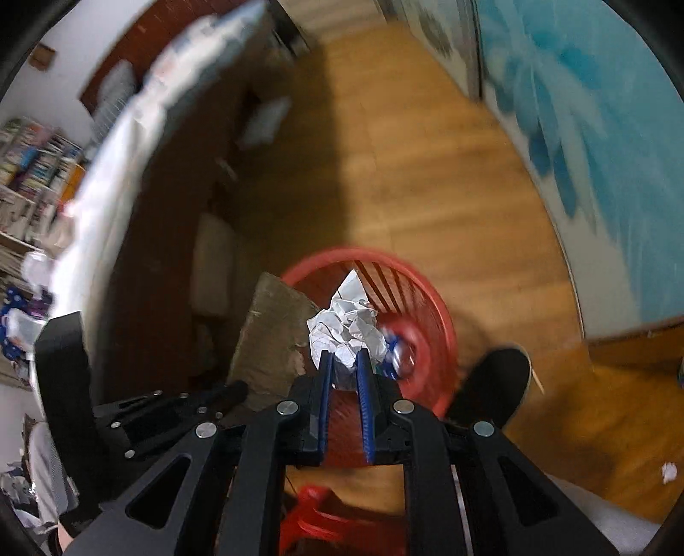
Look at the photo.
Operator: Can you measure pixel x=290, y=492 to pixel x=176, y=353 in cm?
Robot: Roughly 47.0 centimeters in a straight line.
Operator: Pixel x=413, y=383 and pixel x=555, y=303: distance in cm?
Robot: Roughly 34.3 centimeters.
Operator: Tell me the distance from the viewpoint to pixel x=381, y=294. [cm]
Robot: Around 42.6 centimeters.
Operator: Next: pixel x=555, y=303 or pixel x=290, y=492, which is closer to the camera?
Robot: Pixel x=555, y=303 is nearer.
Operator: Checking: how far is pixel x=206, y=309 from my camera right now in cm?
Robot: Roughly 64.0 centimeters.
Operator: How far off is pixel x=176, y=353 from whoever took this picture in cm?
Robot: Approximately 32.7 centimeters.
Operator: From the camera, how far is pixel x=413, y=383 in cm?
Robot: The camera is 43.6 centimeters from pixel x=413, y=383.
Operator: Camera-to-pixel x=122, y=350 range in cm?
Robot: I'd say 22.2 centimeters.
